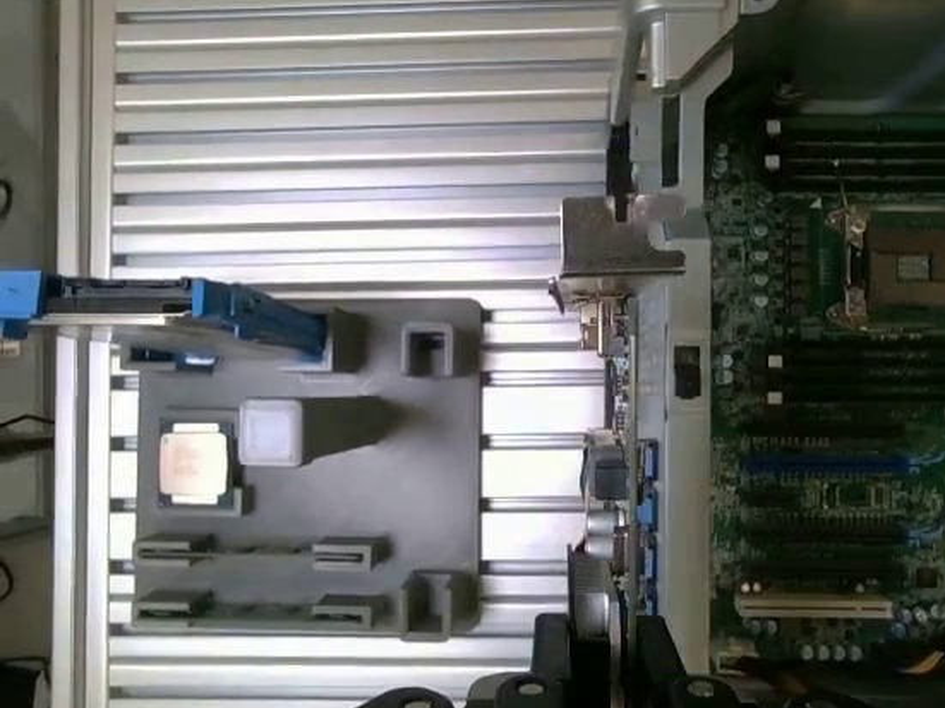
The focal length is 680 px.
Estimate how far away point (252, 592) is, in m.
0.422
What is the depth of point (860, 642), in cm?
39.0
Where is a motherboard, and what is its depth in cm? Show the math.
Position in the image: (904, 261)
Endpoints: (902, 117), (902, 640)
Span in the image = 640 − 117 = 523 px
True span ≈ 30.7 cm
Depth = focal length × true span / span in the image = 680 × 30.7 / 523 = 39.9 cm
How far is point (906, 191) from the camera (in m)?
0.397
